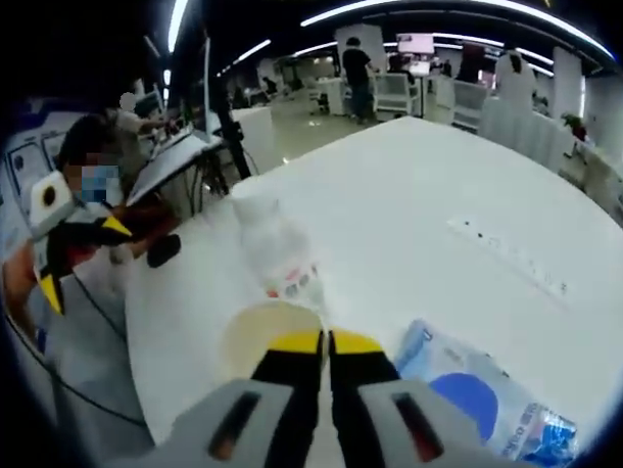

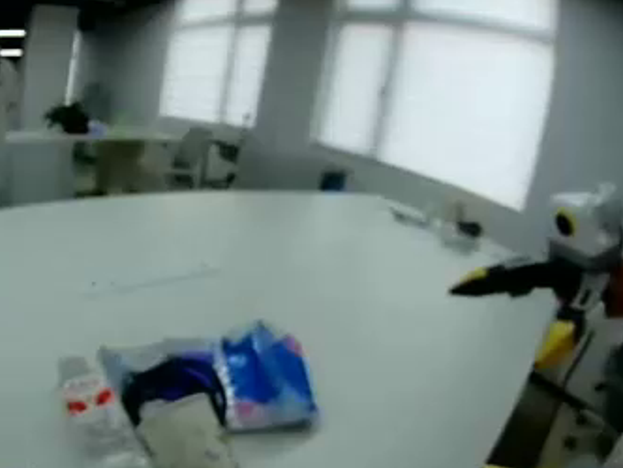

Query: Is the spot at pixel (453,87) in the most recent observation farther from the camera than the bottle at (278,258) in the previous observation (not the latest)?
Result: yes
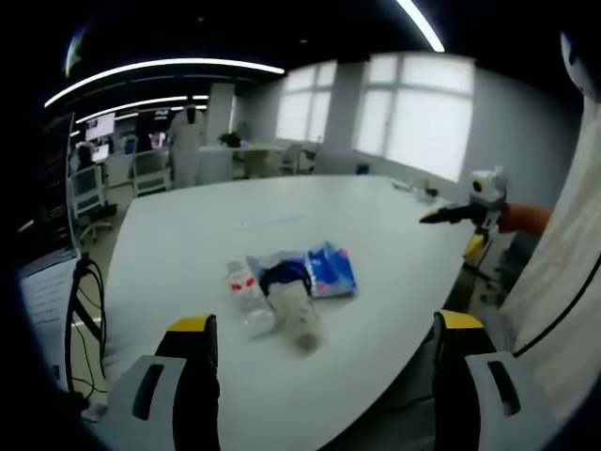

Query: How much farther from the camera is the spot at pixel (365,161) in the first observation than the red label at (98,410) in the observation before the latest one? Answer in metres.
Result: 0.235 metres
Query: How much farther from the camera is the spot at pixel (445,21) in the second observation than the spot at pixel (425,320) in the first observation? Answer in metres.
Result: 2.228 metres
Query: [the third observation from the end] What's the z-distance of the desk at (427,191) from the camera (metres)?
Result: 0.381 metres
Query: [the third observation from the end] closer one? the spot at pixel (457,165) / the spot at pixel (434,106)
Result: the spot at pixel (457,165)
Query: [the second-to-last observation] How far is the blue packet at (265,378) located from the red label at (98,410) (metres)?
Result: 0.181 metres
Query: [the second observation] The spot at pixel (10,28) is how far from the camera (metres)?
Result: 3.974 metres
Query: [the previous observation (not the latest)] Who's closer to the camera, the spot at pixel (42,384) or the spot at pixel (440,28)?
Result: the spot at pixel (42,384)
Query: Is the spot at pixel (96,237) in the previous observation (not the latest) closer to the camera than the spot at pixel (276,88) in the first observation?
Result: yes
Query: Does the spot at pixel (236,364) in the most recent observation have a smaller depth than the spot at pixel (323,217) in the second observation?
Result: yes
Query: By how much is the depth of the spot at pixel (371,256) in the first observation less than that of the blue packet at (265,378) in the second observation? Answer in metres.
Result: 0.103 metres
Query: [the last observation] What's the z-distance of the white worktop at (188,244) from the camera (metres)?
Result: 0.477 metres
